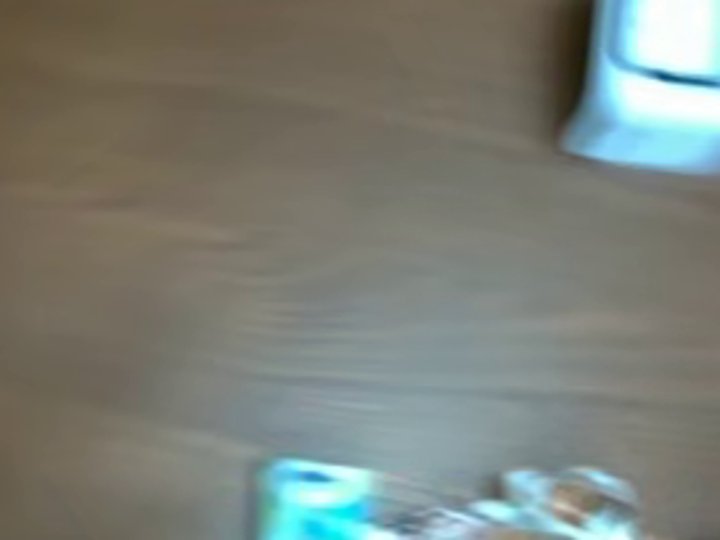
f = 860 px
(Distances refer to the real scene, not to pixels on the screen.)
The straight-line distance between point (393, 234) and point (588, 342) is 13.0 cm.
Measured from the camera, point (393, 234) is 52.4 cm away.
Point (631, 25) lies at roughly 50.5 cm from the camera.
